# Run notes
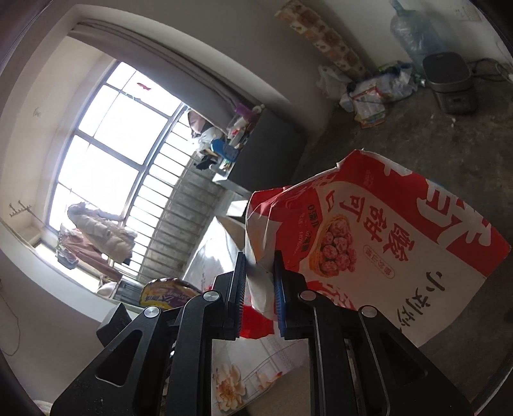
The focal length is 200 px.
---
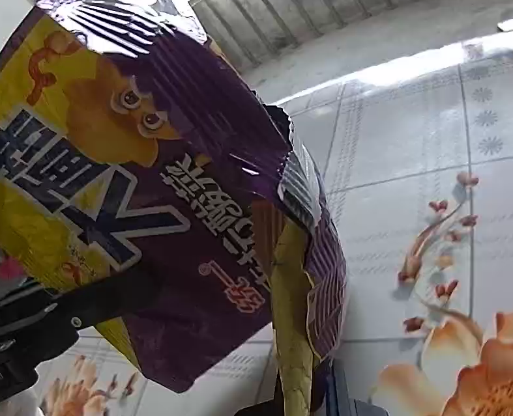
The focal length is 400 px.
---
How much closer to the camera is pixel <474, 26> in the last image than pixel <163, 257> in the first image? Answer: 1.05 m
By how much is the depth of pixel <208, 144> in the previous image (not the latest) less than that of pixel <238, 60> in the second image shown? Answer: 0.79 m
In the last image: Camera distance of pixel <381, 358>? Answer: approx. 0.15 m
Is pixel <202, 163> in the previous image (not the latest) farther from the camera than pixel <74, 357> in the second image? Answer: yes
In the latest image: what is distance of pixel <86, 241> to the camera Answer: approx. 0.14 m
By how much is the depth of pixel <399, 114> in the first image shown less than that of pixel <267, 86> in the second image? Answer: 1.24 m
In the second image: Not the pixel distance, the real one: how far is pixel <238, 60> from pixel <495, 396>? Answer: approx. 2.41 m
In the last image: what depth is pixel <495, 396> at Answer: approx. 0.11 m
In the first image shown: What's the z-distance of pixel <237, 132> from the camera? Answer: approx. 1.20 m
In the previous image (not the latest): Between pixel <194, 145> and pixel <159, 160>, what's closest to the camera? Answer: pixel <194, 145>
